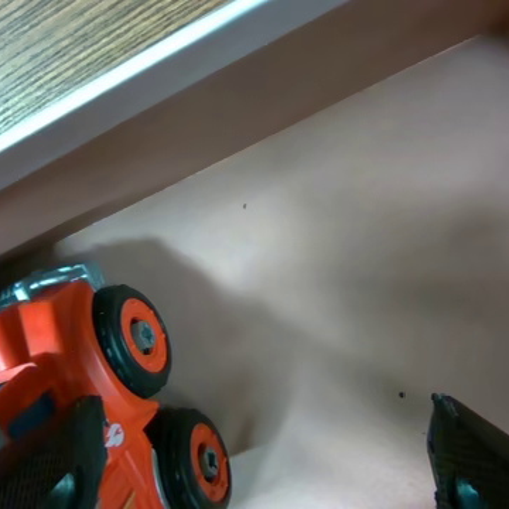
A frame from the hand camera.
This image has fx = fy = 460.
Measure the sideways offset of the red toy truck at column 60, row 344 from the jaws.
I'd say 0.051 meters to the left.
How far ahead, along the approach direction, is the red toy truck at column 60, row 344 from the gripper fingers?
Around 0.020 meters forward.
